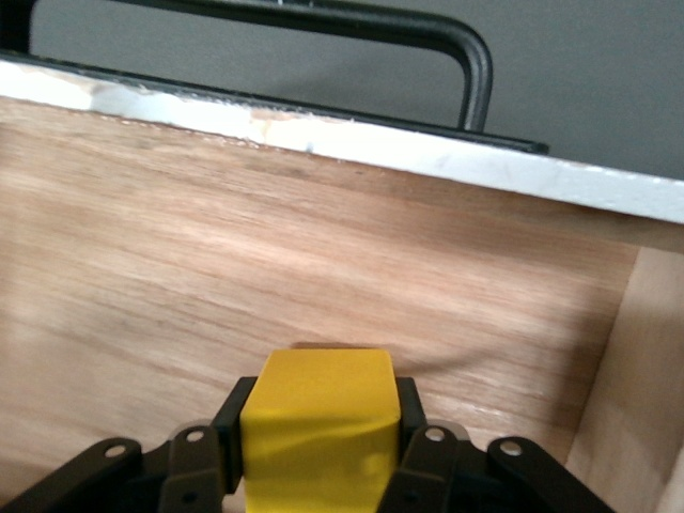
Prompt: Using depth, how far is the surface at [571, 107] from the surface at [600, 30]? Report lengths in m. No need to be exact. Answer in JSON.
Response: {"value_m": 0.04}

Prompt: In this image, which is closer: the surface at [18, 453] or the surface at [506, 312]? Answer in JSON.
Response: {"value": "surface at [506, 312]"}

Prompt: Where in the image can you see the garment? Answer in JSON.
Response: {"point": null}

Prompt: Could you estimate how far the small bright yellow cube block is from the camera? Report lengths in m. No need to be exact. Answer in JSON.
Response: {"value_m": 0.12}

